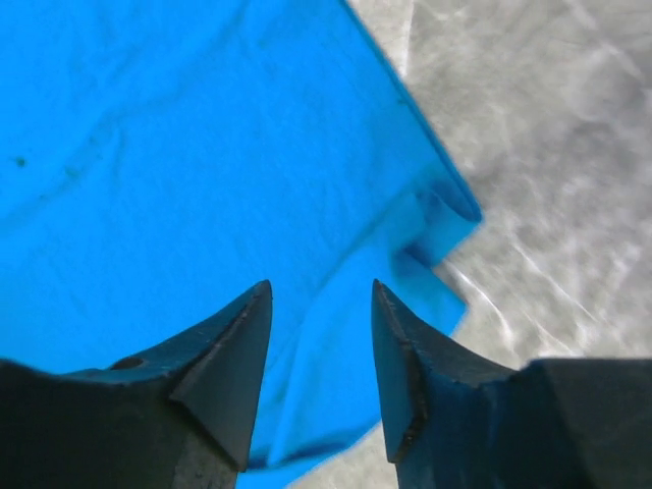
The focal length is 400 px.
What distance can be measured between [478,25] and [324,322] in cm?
19.1

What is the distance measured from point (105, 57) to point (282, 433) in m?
0.281

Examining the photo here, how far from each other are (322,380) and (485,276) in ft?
0.419

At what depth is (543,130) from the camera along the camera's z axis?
208mm

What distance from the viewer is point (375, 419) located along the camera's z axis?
10.63 inches

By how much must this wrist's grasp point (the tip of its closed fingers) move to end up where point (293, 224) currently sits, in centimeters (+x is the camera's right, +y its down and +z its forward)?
(-2.0, -3.0, 10.2)

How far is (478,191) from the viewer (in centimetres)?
22.2

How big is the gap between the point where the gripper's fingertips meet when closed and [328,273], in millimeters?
104

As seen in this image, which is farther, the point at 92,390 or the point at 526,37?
the point at 526,37

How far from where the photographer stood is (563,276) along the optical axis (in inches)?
8.76

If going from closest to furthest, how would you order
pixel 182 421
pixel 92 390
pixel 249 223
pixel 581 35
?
pixel 92 390
pixel 182 421
pixel 581 35
pixel 249 223

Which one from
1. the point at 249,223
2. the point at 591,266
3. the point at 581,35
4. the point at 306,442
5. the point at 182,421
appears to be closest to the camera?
the point at 182,421

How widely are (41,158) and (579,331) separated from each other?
0.369 m

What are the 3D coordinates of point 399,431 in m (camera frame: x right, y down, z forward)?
(0.014, 0.040, 0.084)

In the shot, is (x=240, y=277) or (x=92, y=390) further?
(x=240, y=277)

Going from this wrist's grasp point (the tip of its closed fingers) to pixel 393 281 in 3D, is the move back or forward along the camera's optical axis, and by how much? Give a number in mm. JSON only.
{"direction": "forward", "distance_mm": 91}

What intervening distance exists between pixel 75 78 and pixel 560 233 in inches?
12.36

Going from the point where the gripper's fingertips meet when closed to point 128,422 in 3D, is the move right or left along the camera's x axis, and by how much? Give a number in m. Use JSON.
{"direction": "left", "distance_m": 0.022}

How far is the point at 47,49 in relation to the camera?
0.852 feet

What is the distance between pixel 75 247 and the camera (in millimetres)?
292

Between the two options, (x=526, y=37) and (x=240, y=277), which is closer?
(x=526, y=37)

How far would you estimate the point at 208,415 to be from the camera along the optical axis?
0.079m

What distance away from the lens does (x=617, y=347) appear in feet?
0.738

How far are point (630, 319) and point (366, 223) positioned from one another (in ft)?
0.512

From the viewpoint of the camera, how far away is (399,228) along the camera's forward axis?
236mm

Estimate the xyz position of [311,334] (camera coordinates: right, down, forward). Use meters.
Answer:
(-0.015, 0.061, 0.266)

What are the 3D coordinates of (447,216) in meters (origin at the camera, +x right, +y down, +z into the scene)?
(0.065, -0.015, 0.228)
